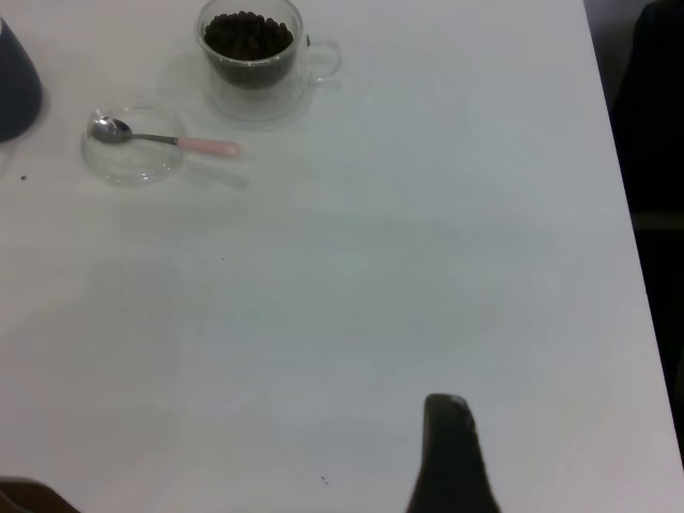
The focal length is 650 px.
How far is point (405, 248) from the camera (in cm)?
52.8
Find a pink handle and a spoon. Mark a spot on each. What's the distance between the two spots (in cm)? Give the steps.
Pink handle: pixel (224, 149), depth: about 56.2 cm
Spoon: pixel (110, 130), depth: about 56.2 cm
Gap across the image: about 9.9 cm
Depth gap = 56.2 - 56.2 = 0.0 cm
Total distance = sqrt(gap across the image^2 + depth gap^2) = sqrt(9.9^2 + 0.0^2) = 9.9 cm
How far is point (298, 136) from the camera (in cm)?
57.4
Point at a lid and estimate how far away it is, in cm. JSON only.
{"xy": [134, 162], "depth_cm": 55.1}
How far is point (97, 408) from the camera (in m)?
0.455
